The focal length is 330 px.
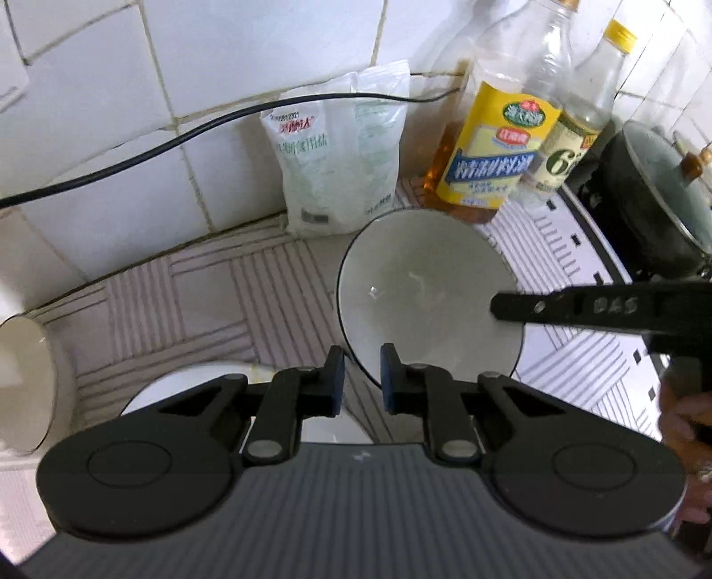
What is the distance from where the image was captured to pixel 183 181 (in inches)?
9.17

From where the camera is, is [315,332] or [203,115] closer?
[203,115]

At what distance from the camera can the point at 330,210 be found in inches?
9.86

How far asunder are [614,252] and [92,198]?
1.915ft

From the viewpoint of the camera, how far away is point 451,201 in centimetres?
30.1

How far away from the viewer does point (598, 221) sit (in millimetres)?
406

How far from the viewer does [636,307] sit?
0.091 metres

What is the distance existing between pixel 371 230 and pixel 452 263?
5.6 centimetres

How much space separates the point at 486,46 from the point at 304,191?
7.52 inches

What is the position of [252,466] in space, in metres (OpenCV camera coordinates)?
(-0.020, 0.037, 0.055)

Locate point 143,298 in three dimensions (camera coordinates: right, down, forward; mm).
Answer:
(-193, 18, 257)

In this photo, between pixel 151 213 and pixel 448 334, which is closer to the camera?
pixel 448 334

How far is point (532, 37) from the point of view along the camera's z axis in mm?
161

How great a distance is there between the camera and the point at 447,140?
282mm

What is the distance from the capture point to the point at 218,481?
0.049 metres

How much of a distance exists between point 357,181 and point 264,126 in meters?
0.080

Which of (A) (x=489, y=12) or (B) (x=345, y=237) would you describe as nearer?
(A) (x=489, y=12)

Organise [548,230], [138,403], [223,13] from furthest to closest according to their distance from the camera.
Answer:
[548,230]
[138,403]
[223,13]

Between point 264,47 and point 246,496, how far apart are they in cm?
22.3

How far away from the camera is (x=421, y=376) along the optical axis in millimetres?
99

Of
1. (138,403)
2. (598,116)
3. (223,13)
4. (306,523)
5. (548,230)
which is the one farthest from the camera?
(548,230)

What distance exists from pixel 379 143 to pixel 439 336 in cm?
14.3

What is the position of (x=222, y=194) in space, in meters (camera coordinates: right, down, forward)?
(-0.116, -0.073, 0.266)
